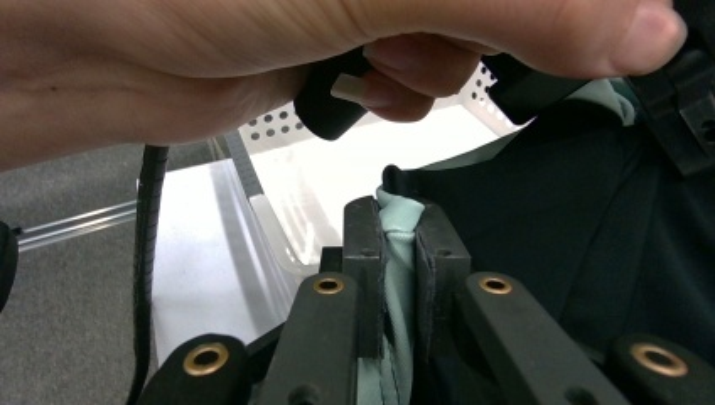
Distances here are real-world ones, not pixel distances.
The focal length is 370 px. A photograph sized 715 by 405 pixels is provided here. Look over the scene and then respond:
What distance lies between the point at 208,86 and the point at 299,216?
0.803ft

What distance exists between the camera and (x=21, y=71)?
6.2 cm

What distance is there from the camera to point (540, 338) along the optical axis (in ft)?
0.23

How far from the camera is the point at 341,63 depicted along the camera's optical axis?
0.09m

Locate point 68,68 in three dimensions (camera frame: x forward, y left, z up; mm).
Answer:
(63, 50, 23)

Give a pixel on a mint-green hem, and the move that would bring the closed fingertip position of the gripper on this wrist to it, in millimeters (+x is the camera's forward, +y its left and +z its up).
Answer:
(397, 228), offset (4, -4, -2)

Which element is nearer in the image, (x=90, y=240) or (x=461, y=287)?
(x=461, y=287)

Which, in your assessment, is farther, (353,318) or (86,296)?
(86,296)

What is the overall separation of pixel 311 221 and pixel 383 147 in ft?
0.40

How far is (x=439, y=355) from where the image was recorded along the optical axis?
0.330ft

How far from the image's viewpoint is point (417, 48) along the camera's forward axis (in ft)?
0.27

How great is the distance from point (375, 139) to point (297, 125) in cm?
8.3

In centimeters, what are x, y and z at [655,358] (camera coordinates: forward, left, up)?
(7.0, -5.8, -3.0)

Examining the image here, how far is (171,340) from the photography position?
239 millimetres

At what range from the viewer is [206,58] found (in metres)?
0.06

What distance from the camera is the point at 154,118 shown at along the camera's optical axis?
2.94 inches

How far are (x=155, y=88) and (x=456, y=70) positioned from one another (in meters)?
0.07

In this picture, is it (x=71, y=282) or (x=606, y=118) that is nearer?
(x=606, y=118)
